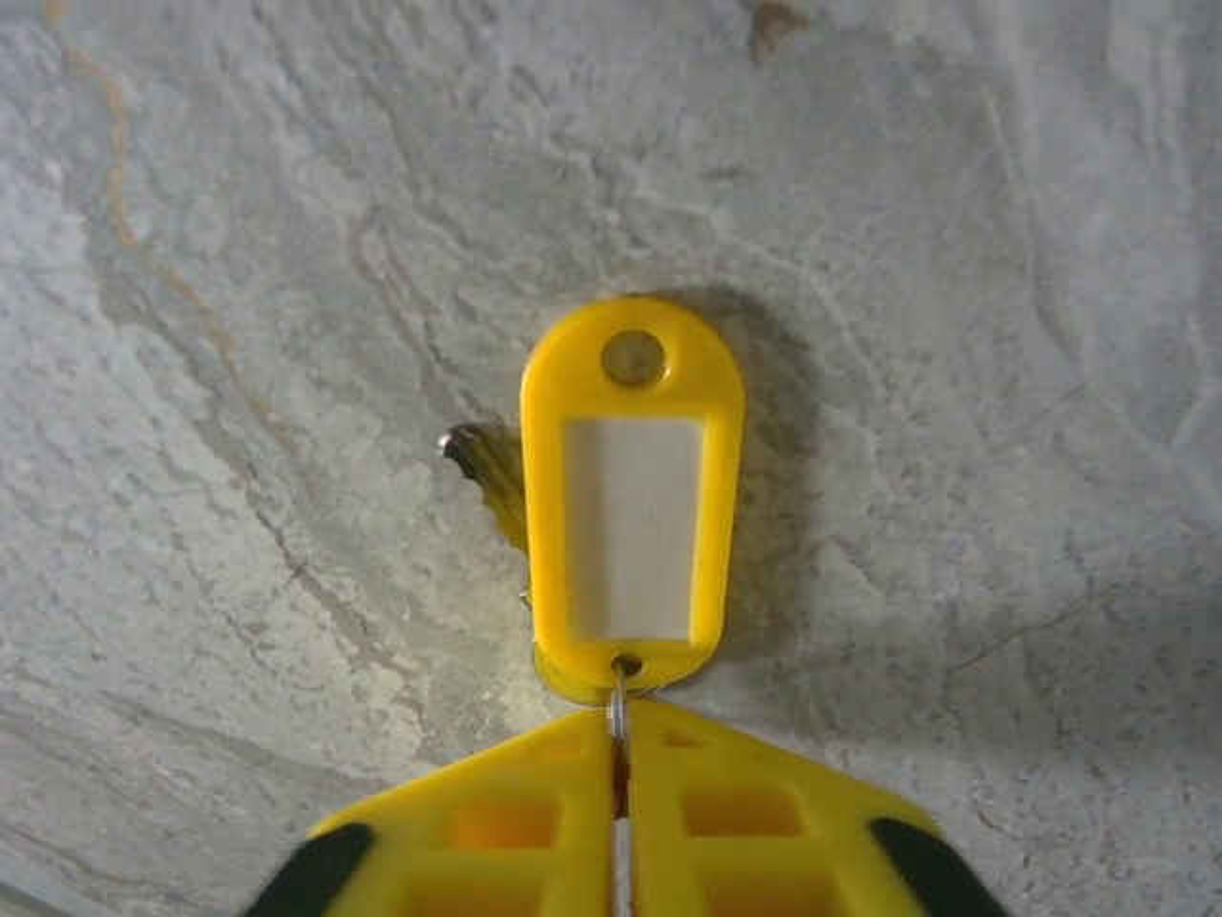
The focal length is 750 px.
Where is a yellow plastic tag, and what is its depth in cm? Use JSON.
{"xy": [632, 411], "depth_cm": 7.2}
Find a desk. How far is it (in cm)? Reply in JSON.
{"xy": [955, 230], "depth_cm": 6.5}
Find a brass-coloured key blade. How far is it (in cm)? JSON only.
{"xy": [487, 478], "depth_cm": 8.0}
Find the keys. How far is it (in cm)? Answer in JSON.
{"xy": [631, 507], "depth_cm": 8.1}
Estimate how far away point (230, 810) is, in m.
0.116
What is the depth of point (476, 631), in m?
0.093
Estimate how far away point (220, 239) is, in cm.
6.9
